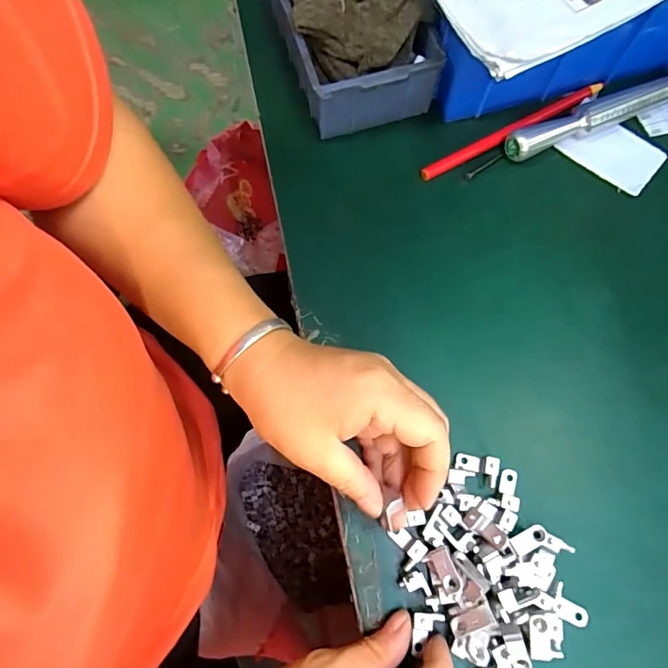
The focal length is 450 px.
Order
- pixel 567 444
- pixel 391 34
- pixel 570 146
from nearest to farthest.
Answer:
pixel 567 444 < pixel 391 34 < pixel 570 146

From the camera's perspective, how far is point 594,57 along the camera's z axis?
1.095 ft

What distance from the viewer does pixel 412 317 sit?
0.31m

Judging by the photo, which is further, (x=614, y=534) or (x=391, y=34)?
(x=391, y=34)

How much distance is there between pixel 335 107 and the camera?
31.5cm

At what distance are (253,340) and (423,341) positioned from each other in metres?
0.13

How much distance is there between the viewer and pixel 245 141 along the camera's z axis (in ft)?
2.46

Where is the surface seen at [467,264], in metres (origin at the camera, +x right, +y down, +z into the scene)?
(0.095, -0.049, 0.318)

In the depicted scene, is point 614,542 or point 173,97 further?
point 173,97

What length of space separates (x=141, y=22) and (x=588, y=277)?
1.79m

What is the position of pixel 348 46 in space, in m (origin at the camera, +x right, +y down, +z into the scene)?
(0.010, -0.205, 0.320)

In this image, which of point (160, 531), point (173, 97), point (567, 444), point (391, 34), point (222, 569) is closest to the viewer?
point (160, 531)

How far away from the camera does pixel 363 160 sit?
34.0 centimetres

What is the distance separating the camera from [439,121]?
0.35 metres

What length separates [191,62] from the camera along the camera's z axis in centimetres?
143.7

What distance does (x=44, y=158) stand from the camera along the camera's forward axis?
0.603 ft

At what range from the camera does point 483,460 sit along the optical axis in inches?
10.69

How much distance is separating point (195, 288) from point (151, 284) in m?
0.03

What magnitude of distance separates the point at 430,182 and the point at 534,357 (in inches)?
5.79

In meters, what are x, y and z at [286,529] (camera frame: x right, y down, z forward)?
(-0.078, 0.319, 0.732)

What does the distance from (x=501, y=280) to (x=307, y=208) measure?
0.490ft

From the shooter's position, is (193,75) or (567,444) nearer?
(567,444)

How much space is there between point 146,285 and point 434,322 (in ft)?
0.61
